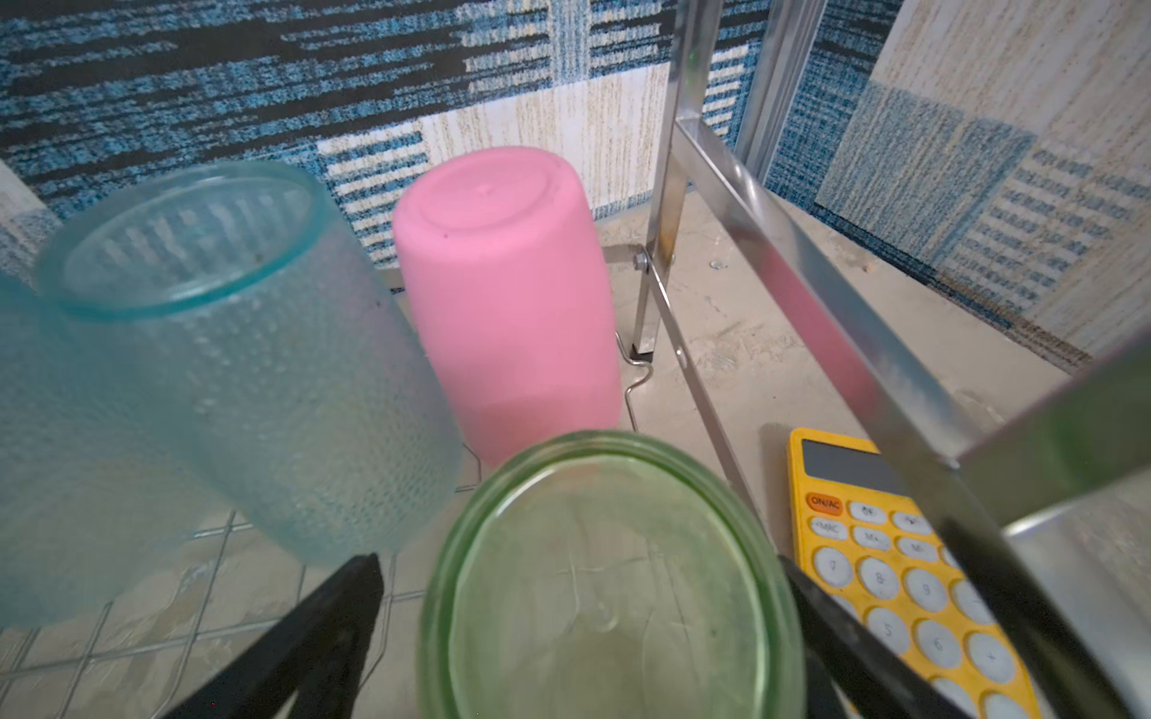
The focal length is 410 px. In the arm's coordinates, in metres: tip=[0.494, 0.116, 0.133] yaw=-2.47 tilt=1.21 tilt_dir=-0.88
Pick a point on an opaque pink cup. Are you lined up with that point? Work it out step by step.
Opaque pink cup: pixel (497, 245)
Spot straight below the gripper: (575, 665)
Gap right in the image ≈ -0.016 m
Gap up in the image ≈ 0.064 m
Image right, in the arm's axes = (cos(yaw), sin(yaw)) = (cos(-2.47), sin(-2.47)) = (-0.783, -0.622)
Image up, in the arm's axes = (-sin(yaw), cos(yaw)) = (0.622, -0.783)
Move = gap right · image right + gap up · image up = -0.016 · (-0.783, -0.622) + 0.064 · (0.622, -0.783) = (0.052, -0.040) m
New position = tip + move = (0.494, 0.116) + (0.052, -0.040) = (0.546, 0.076) m
Distance to move = √(0.052² + (-0.040)²) = 0.066 m
Lined up (within 0.02 m)? 0.066 ≥ 0.02, so no
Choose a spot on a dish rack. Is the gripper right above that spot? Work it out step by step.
Dish rack: pixel (993, 488)
Spot straight below the gripper: (575, 665)
Gap right in the image ≈ 0.071 m
Gap up in the image ≈ 0.001 m
Image right, in the arm's axes = (cos(yaw), sin(yaw)) = (cos(-2.47), sin(-2.47)) = (-0.783, -0.622)
Image up, in the arm's axes = (-sin(yaw), cos(yaw)) = (0.622, -0.783)
Move = gap right · image right + gap up · image up = 0.071 · (-0.783, -0.622) + 0.001 · (0.622, -0.783) = (-0.055, -0.045) m
New position = tip + move = (0.494, 0.116) + (-0.055, -0.045) = (0.439, 0.071) m
Distance to move = √((-0.055)² + (-0.045)²) = 0.071 m
Lined up (within 0.02 m)? 0.071 ≥ 0.02, so no
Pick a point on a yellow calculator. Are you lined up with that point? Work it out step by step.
Yellow calculator: pixel (869, 547)
Spot straight below the gripper: (575, 665)
Gap right in the image ≈ 0.141 m
Gap up in the image ≈ 0.040 m
Image right, in the arm's axes = (cos(yaw), sin(yaw)) = (cos(-2.47), sin(-2.47)) = (-0.783, -0.622)
Image up, in the arm's axes = (-sin(yaw), cos(yaw)) = (0.622, -0.783)
Move = gap right · image right + gap up · image up = 0.141 · (-0.783, -0.622) + 0.040 · (0.622, -0.783) = (-0.086, -0.119) m
New position = tip + move = (0.494, 0.116) + (-0.086, -0.119) = (0.408, -0.003) m
Distance to move = √((-0.086)² + (-0.119)²) = 0.147 m
Lined up (within 0.02 m)? 0.147 ≥ 0.02, so no
